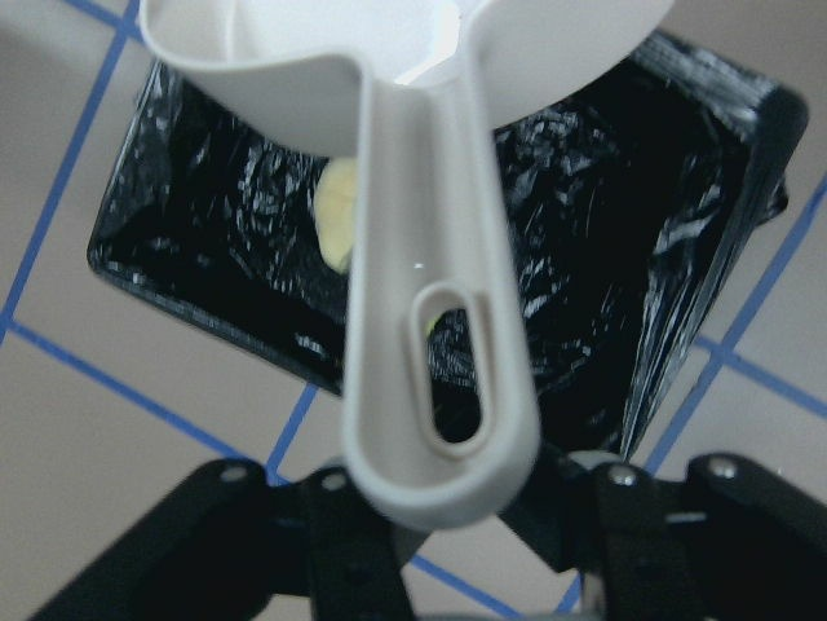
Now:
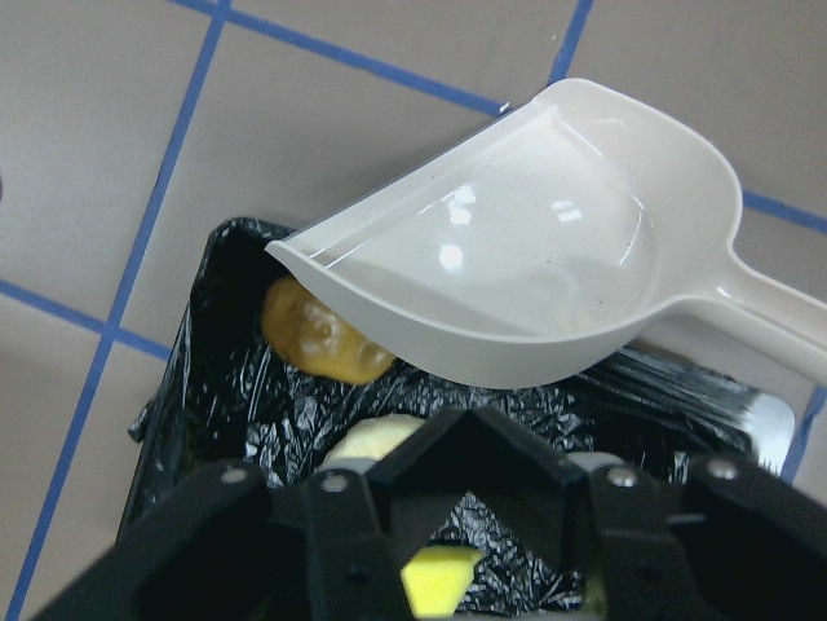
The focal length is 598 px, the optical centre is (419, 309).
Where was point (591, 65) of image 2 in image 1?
out of view
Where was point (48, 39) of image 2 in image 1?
out of view
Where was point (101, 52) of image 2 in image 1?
out of view
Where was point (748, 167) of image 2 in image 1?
out of view
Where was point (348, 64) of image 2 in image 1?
out of view
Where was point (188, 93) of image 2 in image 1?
out of view
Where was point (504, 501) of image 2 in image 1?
on the gripper
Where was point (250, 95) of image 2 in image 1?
out of view
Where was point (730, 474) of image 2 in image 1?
on the gripper
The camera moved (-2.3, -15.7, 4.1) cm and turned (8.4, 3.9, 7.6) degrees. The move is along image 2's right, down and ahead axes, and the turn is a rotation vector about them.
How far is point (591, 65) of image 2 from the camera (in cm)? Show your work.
Same point in image 1: out of view, so can't triangulate
Depth by eye ≈ 42.8 cm
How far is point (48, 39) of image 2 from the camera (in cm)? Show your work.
Same point in image 1: out of view, so can't triangulate
Depth by eye ≈ 45.7 cm
